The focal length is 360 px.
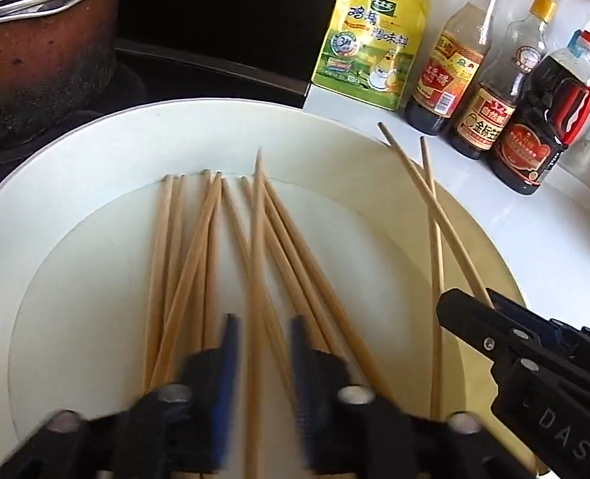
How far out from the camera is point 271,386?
168mm

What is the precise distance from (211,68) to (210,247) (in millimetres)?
316

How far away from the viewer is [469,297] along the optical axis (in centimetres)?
14.6

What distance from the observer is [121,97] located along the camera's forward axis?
23.9cm

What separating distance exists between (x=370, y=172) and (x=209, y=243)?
0.12 meters

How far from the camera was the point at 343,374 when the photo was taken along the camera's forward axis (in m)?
0.09

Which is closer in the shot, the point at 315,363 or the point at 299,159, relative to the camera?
the point at 315,363

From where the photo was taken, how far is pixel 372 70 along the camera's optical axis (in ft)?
1.44

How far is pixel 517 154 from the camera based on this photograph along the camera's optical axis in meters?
0.42

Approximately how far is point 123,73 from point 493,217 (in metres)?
0.42

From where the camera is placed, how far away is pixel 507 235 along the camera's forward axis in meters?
0.37

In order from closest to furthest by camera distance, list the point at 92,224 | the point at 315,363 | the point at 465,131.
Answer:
1. the point at 315,363
2. the point at 92,224
3. the point at 465,131

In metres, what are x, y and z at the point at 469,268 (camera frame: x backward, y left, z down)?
(-0.168, -0.089, 0.015)

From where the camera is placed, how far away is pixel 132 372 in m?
0.15

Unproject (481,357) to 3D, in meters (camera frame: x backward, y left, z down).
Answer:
(-0.194, -0.117, 0.073)

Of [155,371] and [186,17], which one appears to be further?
[186,17]

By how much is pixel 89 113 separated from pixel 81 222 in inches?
3.15

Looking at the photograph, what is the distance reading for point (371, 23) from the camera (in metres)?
0.41

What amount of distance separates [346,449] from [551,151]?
49.8cm

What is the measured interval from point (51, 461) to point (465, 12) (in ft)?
1.67

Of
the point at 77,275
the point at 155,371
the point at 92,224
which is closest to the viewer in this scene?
the point at 155,371

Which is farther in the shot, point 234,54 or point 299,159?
point 234,54

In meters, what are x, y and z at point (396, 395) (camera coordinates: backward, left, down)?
(-0.182, -0.058, 0.086)
